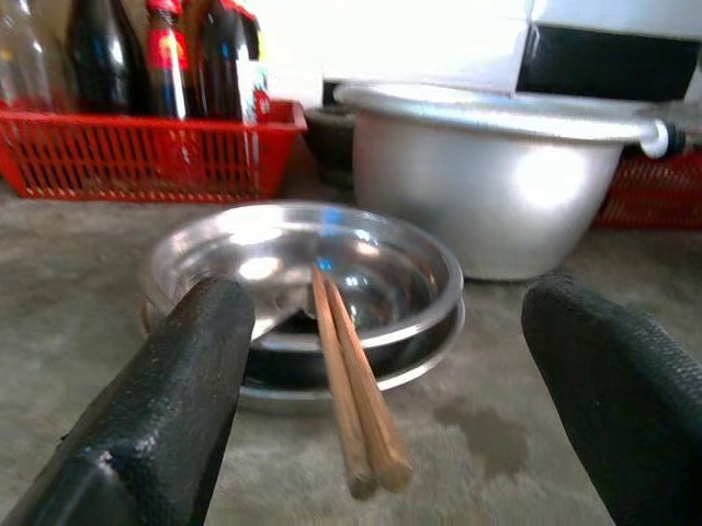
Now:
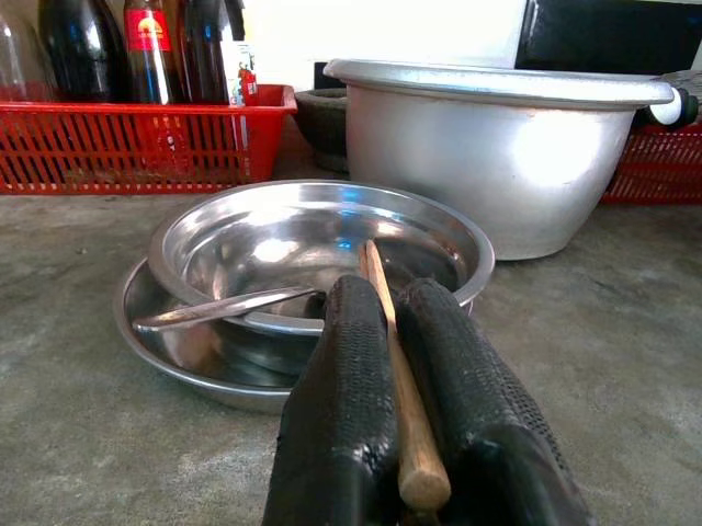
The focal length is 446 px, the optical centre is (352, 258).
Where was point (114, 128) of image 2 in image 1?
[132, 140]
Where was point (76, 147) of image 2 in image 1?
[95, 156]
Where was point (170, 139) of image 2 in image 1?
[185, 152]
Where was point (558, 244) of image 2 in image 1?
[548, 266]
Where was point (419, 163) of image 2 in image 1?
[421, 187]
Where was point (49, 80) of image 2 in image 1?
[74, 93]
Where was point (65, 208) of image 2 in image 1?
[83, 214]
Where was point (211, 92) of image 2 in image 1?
[225, 109]
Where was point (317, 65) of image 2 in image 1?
[326, 84]
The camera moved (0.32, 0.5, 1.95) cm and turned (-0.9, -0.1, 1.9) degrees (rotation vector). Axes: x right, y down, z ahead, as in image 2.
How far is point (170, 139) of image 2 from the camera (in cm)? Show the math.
Match in image 1: (185, 152)
Lens distortion: small
With the camera's turn undone = (185, 152) rotated by (0.9, 0.1, -1.9) degrees = (182, 150)
Disparity in x = 182 - 170 = 12 px
Pixels from centre = 182 - 352 = -170 px
Depth = (focal length × move right - pixels from centre × move ahead) / disparity = (446 × 0.32 - (-170) × 1.95) / 12 = (142.72 - (-331.5)) / 12 = 474.22 / 12 = 39.5 cm
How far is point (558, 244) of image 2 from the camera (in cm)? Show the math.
Match in image 1: (548, 266)
Lens distortion: small
With the camera's turn undone = (548, 266) rotated by (0.9, 0.1, -1.9) degrees = (549, 252)
Disparity in x = 549 - 558 = -9 px, too small to triangulate
Depth ≈ 31.4 cm
